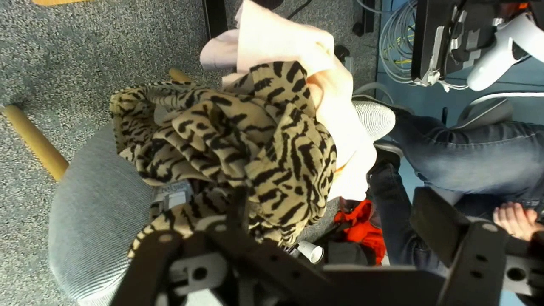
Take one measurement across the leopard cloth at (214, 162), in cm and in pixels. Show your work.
True span ~ 12.0 cm
Edges: (138, 172), (335, 147)
Span in the image = sqrt((335 - 138)**2 + (172 - 147)**2) = 199 px
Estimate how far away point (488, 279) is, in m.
0.083
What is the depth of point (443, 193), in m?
0.916
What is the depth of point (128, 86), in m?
0.890
